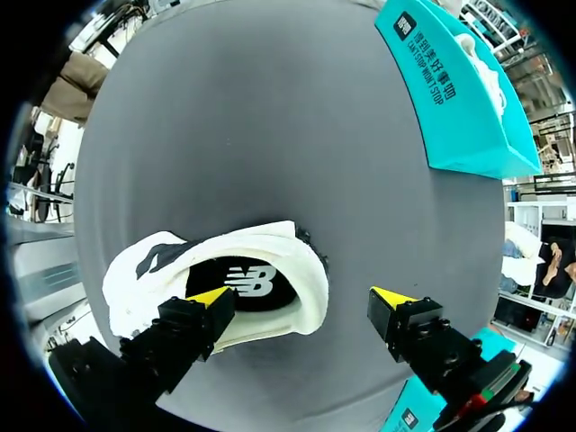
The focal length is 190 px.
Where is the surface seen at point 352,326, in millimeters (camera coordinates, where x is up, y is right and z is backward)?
(-140, 67, -219)

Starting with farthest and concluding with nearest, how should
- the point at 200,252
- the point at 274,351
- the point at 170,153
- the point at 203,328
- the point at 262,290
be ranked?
the point at 274,351 → the point at 170,153 → the point at 262,290 → the point at 200,252 → the point at 203,328

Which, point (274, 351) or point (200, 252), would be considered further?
point (274, 351)

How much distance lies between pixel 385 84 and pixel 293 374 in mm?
465

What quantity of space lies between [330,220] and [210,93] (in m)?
0.233

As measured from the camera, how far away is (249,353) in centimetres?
20.4

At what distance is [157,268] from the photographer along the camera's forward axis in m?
0.115

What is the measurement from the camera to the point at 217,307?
0.080 meters

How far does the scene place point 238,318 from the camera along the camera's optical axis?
143 mm

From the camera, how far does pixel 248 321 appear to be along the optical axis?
138 millimetres

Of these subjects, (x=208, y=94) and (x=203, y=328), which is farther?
(x=208, y=94)

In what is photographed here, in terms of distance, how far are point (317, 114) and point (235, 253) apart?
187mm

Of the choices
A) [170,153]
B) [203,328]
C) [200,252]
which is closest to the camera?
[203,328]

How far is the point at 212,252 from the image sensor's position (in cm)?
11.8

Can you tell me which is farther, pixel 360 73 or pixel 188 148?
pixel 360 73

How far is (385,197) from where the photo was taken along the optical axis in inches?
8.62

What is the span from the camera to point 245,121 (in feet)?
0.647

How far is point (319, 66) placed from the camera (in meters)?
0.205

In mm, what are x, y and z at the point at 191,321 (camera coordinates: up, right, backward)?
(-40, -44, -58)

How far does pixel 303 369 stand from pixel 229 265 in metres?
0.195

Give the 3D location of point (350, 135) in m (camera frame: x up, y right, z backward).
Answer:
(0.107, 0.060, -0.212)

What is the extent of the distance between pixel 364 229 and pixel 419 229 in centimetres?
9.1

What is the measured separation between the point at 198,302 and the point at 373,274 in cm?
20.3
